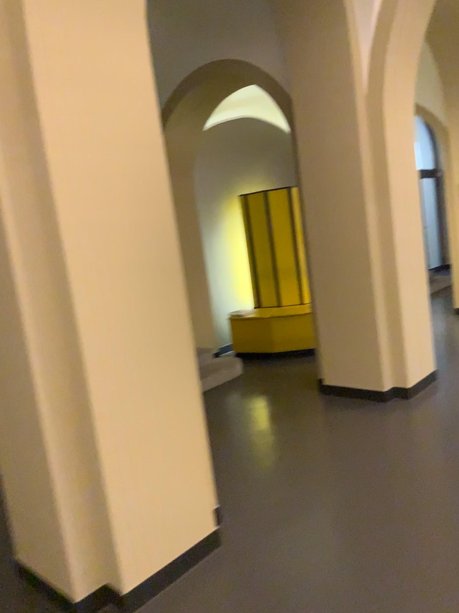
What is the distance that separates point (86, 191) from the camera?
1.93 metres

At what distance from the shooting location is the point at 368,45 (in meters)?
3.64

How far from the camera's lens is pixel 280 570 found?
218 centimetres

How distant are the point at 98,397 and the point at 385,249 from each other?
2.65m

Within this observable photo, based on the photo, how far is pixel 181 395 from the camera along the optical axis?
7.43 feet

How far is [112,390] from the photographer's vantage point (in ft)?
6.59

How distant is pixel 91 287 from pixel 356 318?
2589mm

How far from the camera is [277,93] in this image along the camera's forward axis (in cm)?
439

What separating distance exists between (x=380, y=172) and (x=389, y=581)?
109 inches

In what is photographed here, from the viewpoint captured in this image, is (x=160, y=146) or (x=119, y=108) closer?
(x=119, y=108)

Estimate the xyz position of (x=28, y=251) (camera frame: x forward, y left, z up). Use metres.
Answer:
(1.89, 0.74, 0.18)

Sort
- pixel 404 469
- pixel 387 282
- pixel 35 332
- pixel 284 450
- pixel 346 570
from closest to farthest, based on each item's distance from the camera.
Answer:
1. pixel 35 332
2. pixel 346 570
3. pixel 404 469
4. pixel 284 450
5. pixel 387 282

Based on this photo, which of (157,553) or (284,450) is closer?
(157,553)

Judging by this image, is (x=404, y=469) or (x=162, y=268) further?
(x=404, y=469)

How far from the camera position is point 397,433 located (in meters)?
3.35

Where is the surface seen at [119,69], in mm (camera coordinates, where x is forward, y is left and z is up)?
(2043, 436, 921)

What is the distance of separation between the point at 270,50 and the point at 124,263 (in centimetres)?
316

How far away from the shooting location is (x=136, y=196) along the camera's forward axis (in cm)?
210

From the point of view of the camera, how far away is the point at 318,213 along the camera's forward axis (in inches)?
161

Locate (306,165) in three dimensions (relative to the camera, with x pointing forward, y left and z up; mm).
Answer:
(4070, -619, 1072)

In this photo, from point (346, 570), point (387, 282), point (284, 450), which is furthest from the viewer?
point (387, 282)

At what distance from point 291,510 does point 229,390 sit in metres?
2.28

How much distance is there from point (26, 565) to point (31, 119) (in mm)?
2077
